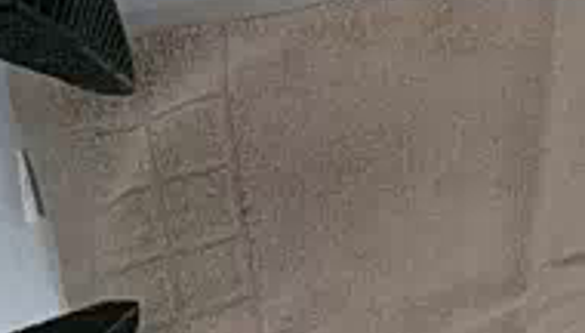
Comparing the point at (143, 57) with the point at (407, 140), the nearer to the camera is the point at (143, 57).
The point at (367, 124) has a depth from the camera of 285 mm.
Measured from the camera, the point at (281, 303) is 301 mm away.
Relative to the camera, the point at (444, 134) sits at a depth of 299 mm.
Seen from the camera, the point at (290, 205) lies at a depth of 287 mm.
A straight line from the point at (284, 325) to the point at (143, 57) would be 134 mm long.
